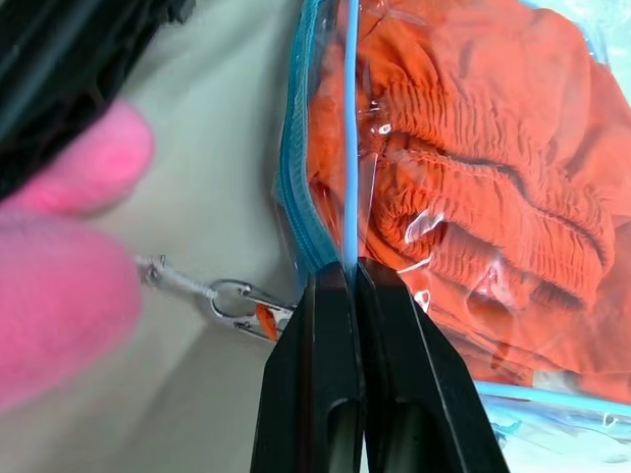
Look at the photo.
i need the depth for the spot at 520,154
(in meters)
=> I'd estimate 0.130 meters.
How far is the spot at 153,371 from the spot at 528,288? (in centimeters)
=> About 11.0 centimeters, straight-line.
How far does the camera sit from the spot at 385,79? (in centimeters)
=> About 12.2 centimeters.
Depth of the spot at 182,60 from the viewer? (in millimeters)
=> The spot at 182,60 sits about 147 millimeters away.
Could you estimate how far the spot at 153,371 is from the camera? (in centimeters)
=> Roughly 10.4 centimeters from the viewpoint.
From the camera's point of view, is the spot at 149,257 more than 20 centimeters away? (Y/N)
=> N
